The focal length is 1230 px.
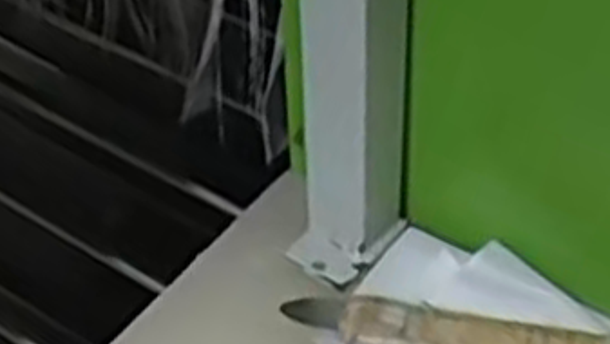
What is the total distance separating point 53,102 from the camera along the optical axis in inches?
27.41

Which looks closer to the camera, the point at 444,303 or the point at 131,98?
the point at 444,303

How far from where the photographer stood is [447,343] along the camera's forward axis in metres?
0.501

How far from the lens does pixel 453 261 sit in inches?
20.87

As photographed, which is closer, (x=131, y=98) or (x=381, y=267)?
(x=381, y=267)

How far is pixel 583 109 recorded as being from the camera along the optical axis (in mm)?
471

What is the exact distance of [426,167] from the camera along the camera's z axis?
1.787 feet

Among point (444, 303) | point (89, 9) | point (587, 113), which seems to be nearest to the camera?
point (587, 113)

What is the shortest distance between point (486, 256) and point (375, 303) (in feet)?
0.164

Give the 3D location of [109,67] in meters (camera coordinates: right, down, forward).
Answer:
(-0.101, -0.054, 0.637)

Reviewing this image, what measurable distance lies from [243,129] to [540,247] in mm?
158

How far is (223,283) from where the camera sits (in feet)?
1.783

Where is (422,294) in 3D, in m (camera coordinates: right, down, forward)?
(0.050, 0.052, 0.525)

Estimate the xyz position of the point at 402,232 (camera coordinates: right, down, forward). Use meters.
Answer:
(0.043, 0.027, 0.552)

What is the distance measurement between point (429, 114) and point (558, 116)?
0.061m

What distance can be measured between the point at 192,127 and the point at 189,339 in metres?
0.149

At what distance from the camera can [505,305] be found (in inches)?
20.32

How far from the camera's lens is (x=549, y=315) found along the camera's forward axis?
514 mm

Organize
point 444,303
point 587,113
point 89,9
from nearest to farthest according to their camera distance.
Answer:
1. point 587,113
2. point 444,303
3. point 89,9

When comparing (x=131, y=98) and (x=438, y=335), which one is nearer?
(x=438, y=335)

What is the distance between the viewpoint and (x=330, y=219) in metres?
0.546

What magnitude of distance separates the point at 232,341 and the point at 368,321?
0.057 metres

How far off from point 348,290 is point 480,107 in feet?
0.322
